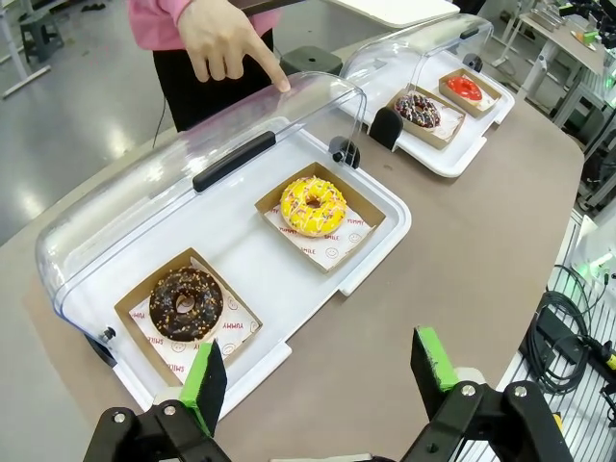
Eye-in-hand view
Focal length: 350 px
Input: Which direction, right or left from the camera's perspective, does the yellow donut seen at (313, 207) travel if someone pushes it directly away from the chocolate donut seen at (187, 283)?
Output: right
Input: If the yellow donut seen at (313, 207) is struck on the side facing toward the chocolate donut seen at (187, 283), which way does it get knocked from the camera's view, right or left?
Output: right
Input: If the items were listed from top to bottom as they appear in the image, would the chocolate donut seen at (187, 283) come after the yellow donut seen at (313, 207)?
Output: yes
